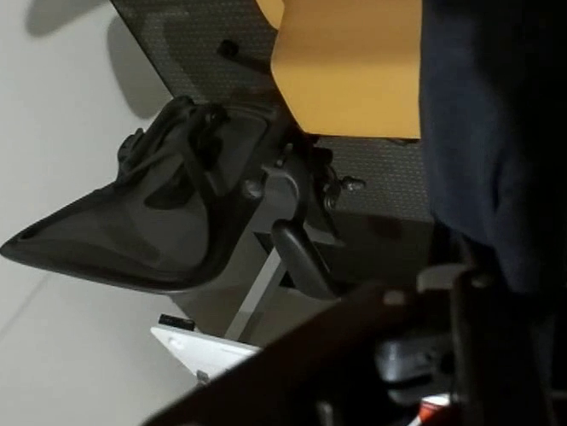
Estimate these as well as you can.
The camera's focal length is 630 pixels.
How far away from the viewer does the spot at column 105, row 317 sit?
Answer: 243.1 cm
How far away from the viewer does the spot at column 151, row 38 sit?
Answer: 218.3 cm
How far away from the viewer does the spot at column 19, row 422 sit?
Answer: 226.8 cm
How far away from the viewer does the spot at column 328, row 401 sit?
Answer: 10.4 cm
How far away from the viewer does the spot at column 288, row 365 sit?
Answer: 10.3 cm
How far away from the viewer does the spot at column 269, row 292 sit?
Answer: 313.9 cm
